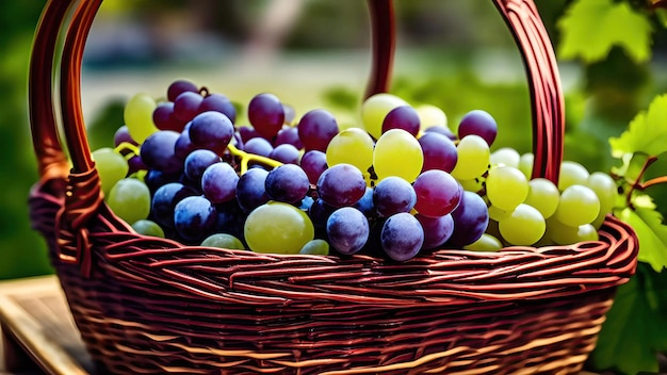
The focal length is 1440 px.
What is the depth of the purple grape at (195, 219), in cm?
75.2
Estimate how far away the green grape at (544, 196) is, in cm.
77.9
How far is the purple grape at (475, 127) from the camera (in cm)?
83.2
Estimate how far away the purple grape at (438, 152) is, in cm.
76.5
